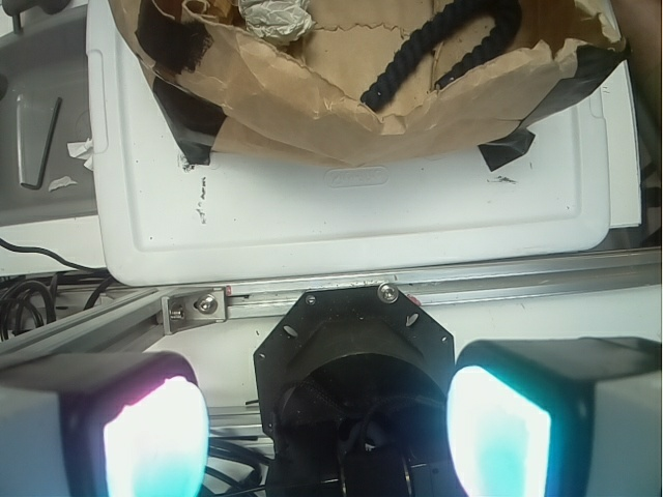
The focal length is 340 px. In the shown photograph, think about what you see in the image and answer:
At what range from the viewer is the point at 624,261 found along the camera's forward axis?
280mm

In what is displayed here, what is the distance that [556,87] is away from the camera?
0.157 meters

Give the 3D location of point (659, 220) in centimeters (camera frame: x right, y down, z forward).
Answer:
(31.1, -3.0, 27.5)

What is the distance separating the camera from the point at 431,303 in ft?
0.943

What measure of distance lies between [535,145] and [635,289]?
6.35 inches

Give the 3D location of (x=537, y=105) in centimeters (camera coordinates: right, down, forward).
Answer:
(11.7, -7.8, 17.2)

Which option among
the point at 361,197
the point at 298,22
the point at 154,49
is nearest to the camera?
the point at 154,49

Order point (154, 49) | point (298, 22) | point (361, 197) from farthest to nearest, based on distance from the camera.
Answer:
point (361, 197), point (298, 22), point (154, 49)

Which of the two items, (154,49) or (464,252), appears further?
(464,252)

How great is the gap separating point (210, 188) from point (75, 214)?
149 mm

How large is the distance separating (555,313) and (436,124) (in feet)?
0.736

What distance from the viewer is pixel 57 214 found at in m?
0.325

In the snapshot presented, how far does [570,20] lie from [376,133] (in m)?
0.165

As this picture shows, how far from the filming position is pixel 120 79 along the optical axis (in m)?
0.293

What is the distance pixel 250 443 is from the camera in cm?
30.8

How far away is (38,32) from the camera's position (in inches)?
12.16

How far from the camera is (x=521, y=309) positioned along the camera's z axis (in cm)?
28.6

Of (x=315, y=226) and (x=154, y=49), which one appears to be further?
(x=315, y=226)

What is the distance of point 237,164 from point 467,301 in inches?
8.98

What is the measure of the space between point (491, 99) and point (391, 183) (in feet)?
0.435

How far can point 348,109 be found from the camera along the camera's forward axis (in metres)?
0.140

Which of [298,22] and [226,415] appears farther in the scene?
[226,415]

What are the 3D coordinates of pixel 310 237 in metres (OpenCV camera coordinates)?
(-0.004, -0.013, 0.291)
